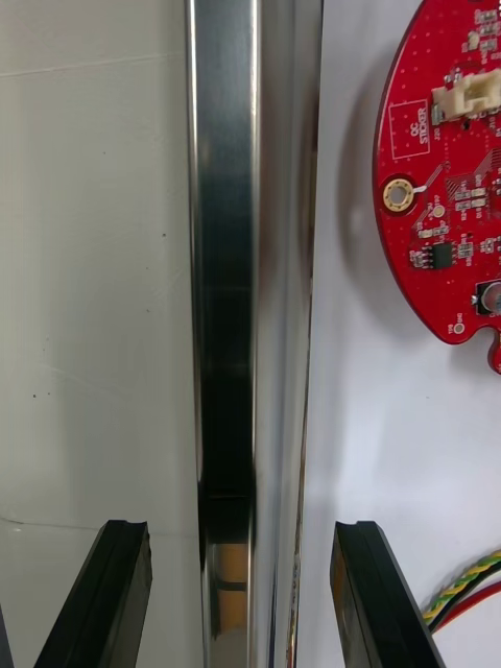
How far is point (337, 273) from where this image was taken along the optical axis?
0.320 feet

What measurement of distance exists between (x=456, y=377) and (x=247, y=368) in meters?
0.060

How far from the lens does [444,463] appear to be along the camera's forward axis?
0.110 metres

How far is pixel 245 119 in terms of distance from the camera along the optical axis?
6.2 cm

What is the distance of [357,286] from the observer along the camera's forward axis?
0.098m

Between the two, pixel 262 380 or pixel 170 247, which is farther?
pixel 170 247

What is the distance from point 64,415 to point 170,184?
72 mm

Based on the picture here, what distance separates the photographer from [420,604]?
126 mm

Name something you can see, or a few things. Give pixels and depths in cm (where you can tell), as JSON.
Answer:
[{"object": "white liner", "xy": [354, 438], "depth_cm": 11.0}, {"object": "red-yellow cable", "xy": [462, 604]}]

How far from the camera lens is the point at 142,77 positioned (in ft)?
0.295

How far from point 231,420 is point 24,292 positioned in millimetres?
69

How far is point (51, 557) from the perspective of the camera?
0.137m

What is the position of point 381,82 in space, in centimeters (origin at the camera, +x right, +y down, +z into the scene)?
(2.9, -5.3, 8.5)

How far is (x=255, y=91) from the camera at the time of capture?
0.061 metres

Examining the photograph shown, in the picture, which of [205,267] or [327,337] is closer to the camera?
[205,267]

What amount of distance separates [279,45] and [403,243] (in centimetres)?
4.1

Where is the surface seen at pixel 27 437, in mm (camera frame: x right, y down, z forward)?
(-64, 31, 122)
